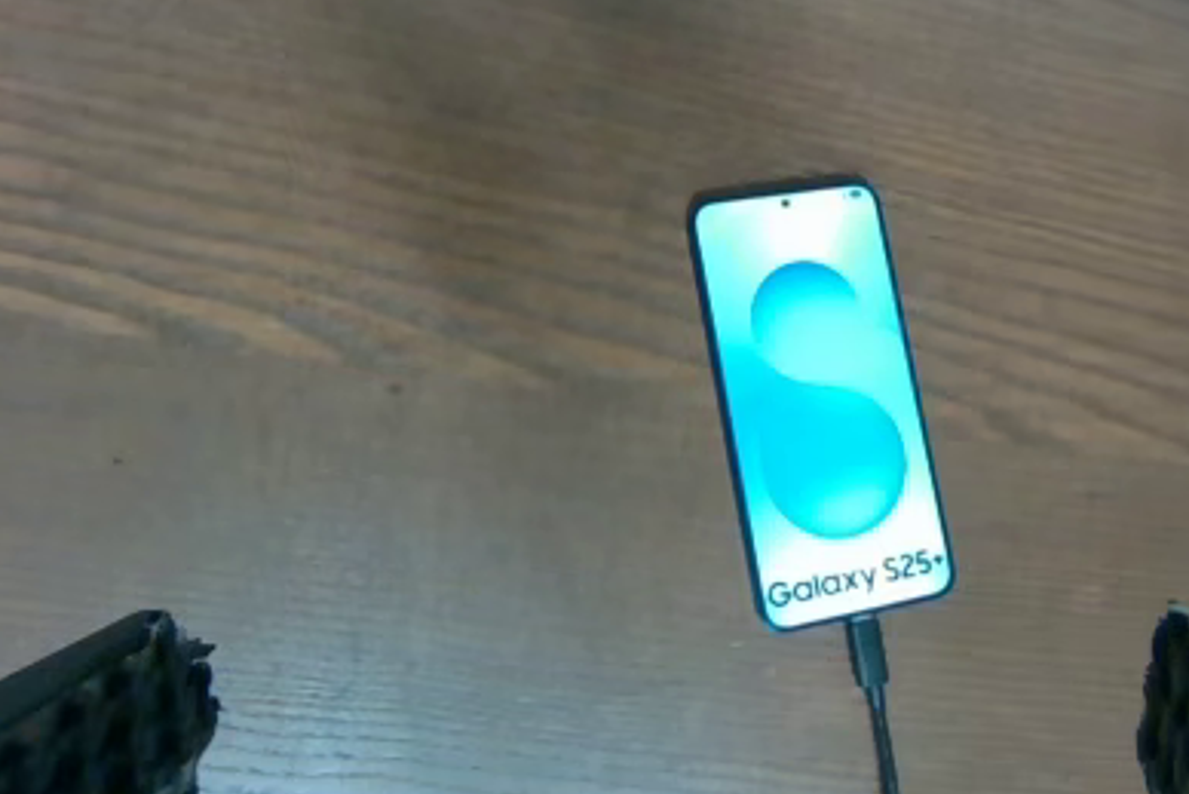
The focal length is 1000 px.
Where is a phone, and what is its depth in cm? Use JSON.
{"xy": [844, 525], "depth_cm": 35.8}
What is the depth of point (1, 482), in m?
0.31
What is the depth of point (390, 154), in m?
0.35
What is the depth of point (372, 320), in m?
0.34
